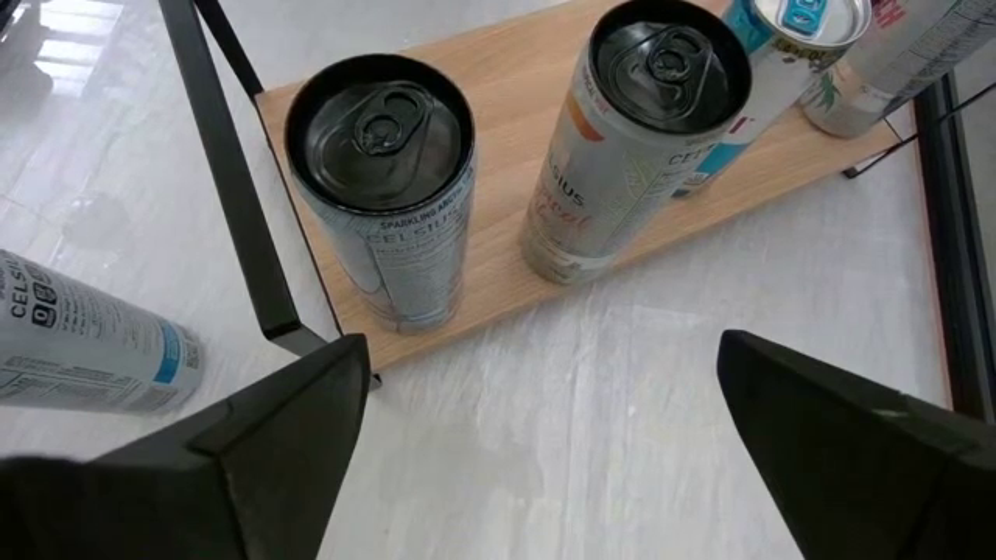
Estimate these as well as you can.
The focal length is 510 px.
Q1. Give the vertical distance between the gripper's pointing direction and the slim beverage can at pixel (925, 33) in the hand-mounted camera view. In centimeters, please. Format: JSON Count up as positive.
A1. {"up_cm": 8.6}

Q2. Find the left/right offset of the slim beverage can at pixel (925, 33) relative to the tips of the gripper. In centimeters, please. Format: JSON Positive means right.
A2. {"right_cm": 22.0}

Q3. how far forward must the claw go to be level with the slim beverage can at pixel (925, 33)
In centimeters, please. Format: JSON
A3. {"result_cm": 20.5}

